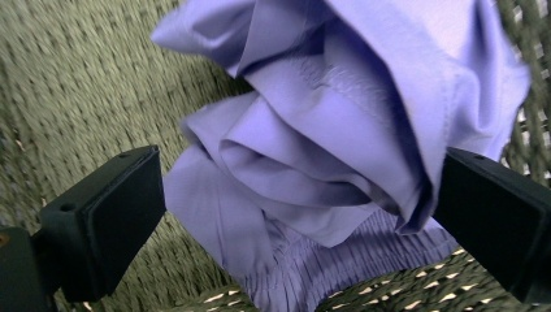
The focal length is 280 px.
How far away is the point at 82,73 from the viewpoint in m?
0.175

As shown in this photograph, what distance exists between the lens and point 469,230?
80 mm

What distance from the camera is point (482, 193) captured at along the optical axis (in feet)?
0.242

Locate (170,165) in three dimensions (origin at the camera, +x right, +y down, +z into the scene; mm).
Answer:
(-68, 6, 182)

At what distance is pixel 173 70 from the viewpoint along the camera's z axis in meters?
0.177

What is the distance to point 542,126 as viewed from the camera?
0.191 metres

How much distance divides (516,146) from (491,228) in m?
0.168

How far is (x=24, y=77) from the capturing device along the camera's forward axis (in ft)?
0.564

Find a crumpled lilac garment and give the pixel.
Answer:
(338, 122)

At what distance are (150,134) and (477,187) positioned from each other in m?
0.173

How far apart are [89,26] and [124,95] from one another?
0.046 meters

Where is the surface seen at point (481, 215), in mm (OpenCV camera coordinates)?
(55, 16, 75)

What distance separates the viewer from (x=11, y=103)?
0.172 metres

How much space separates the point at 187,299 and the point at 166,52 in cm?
16.5

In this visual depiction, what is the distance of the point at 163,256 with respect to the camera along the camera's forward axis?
19.0cm
